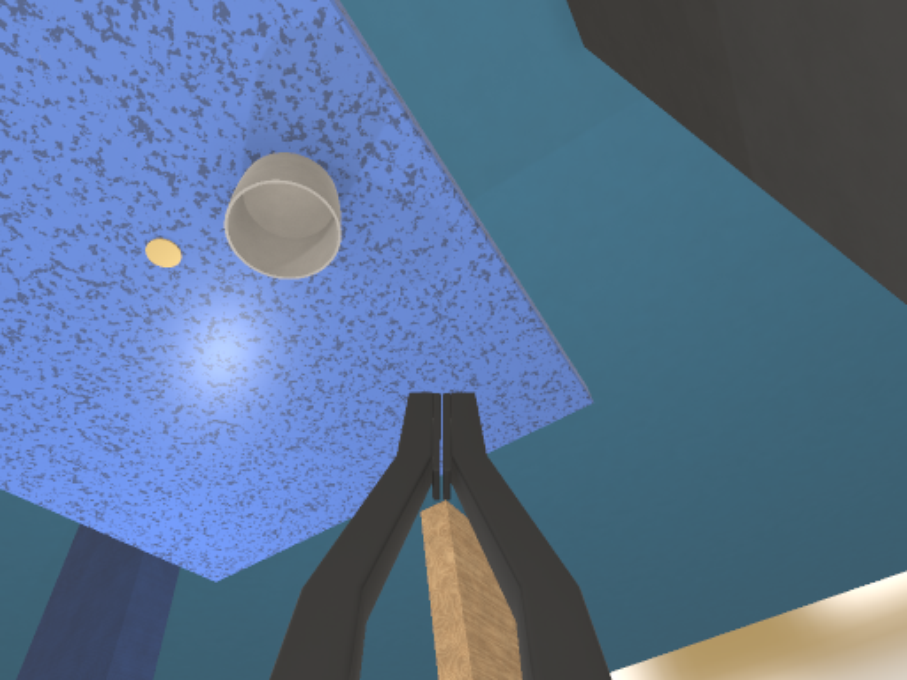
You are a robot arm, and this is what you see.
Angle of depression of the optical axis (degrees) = 48
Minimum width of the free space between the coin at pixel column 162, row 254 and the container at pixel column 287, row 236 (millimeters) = 61
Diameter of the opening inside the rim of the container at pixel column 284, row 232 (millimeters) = 71
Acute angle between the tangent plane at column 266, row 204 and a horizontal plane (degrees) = 0
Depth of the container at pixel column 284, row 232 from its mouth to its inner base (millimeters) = 49
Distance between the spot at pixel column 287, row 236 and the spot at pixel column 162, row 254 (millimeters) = 96
